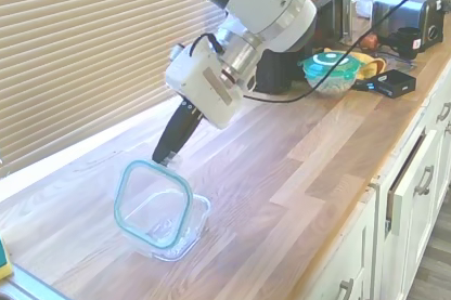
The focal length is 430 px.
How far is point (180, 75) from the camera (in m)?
0.59
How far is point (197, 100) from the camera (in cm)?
64.3
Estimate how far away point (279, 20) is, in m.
0.60
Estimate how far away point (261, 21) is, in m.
0.60
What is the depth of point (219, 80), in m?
0.68
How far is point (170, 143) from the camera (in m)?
0.65
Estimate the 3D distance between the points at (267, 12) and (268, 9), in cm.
0.5
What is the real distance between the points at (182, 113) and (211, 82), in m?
0.07
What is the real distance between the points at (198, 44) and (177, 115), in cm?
12.2
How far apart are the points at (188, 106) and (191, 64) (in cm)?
8.5
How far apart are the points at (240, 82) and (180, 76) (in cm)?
15.0
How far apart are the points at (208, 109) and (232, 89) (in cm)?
6.0
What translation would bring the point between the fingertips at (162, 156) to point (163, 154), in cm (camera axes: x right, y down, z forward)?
0.4, -0.4, -0.9
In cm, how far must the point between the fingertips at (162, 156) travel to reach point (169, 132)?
4.0
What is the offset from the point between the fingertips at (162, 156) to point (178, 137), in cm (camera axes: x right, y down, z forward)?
2.7, -3.1, -0.7
